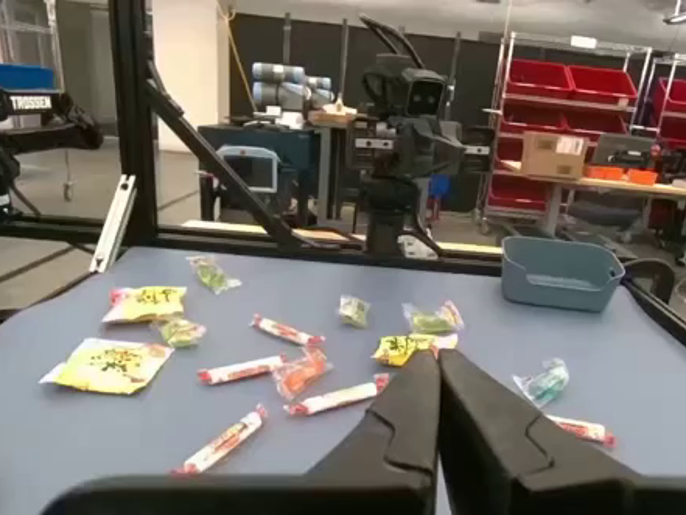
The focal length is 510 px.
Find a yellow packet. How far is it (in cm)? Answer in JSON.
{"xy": [142, 304], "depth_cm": 51.6}
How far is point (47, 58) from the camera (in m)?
3.714
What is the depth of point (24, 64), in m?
3.631
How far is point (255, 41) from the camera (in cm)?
418.0
